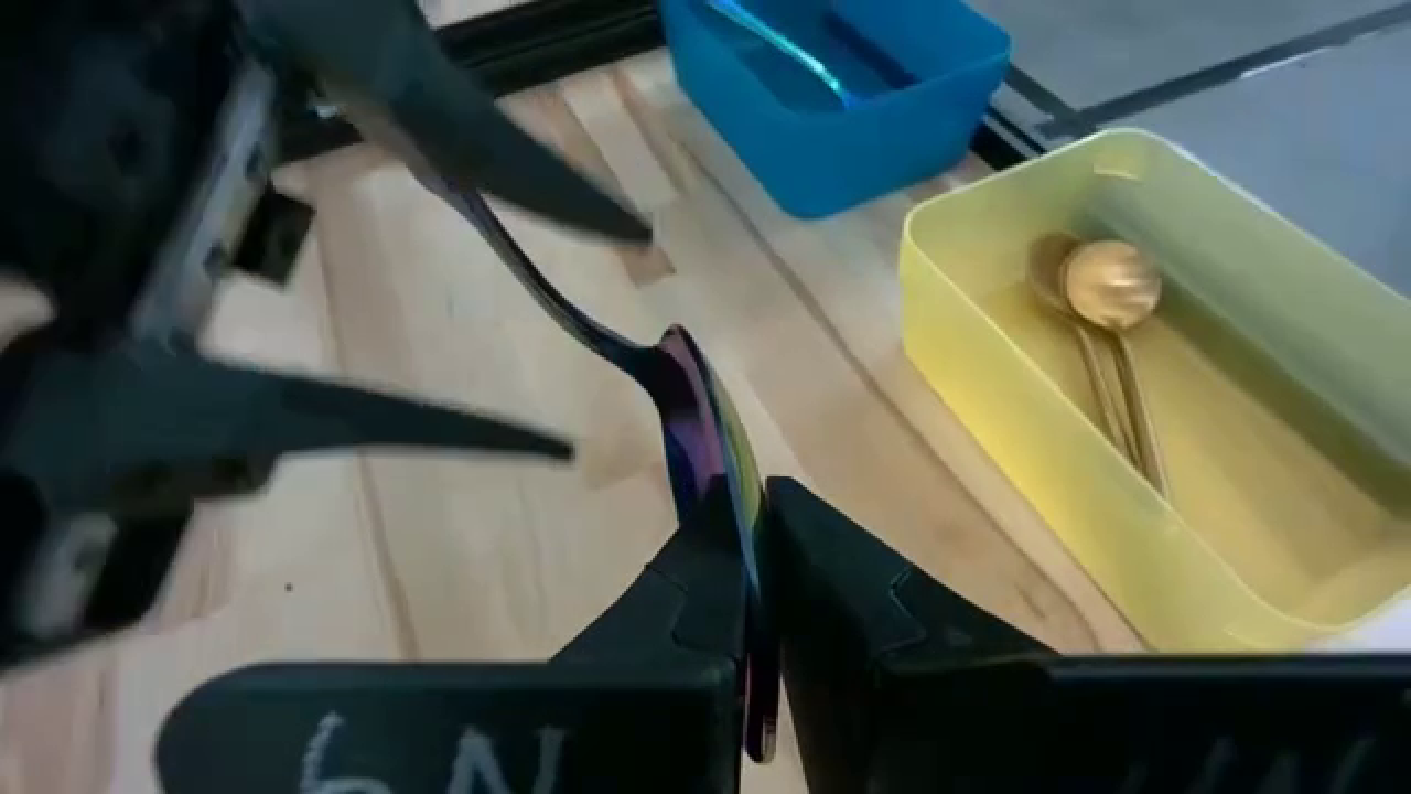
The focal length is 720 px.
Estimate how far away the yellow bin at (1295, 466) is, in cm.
25.0
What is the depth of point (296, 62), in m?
0.130
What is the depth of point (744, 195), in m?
0.391
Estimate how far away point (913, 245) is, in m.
0.266
